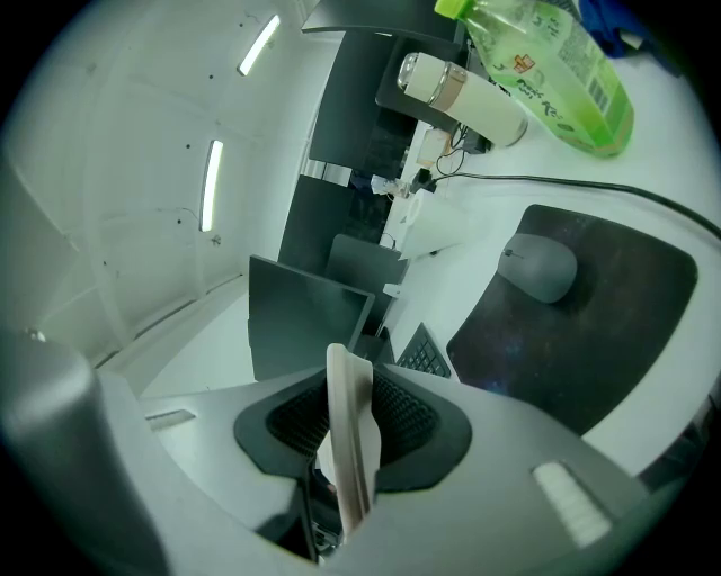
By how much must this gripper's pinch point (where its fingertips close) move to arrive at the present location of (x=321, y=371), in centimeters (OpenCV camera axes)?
(-1.6, -0.3, -1.4)

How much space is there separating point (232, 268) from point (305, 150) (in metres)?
2.723

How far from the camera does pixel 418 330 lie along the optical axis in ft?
1.109

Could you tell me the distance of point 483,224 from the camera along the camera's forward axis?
24.0 cm

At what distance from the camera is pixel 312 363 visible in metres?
0.477

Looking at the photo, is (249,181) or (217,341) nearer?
(217,341)

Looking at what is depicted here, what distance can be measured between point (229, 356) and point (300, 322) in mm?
2002

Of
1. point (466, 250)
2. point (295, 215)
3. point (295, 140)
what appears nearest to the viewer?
point (466, 250)

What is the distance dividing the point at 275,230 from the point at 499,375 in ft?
11.095

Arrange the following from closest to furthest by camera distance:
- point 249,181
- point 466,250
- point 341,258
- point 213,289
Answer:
point 466,250 < point 341,258 < point 249,181 < point 213,289

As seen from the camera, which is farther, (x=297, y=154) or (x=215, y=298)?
(x=215, y=298)

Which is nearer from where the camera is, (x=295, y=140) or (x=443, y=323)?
(x=443, y=323)

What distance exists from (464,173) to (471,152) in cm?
8.1

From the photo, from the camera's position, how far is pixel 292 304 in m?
0.400

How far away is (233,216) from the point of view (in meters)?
2.502

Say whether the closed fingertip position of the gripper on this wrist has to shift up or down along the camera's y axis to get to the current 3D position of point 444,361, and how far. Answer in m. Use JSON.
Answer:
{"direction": "down", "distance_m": 0.069}

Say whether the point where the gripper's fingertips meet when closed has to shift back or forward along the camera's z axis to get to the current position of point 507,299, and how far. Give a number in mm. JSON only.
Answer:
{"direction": "forward", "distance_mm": 64}

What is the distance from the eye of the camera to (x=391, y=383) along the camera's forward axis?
0.264 ft

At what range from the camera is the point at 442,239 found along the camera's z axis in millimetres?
316

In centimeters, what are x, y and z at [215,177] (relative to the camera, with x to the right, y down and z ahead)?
(-173.6, -131.4, 146.4)

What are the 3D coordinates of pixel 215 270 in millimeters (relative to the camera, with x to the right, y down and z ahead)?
(-2742, -298, 2658)

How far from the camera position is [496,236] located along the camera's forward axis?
21.1 cm

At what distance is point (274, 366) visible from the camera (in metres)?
0.513

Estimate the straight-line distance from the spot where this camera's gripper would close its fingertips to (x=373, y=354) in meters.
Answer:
0.484

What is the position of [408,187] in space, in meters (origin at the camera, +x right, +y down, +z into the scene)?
(0.209, -0.430, 0.663)

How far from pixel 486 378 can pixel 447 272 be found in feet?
0.685

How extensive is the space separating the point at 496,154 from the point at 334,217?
0.525 metres
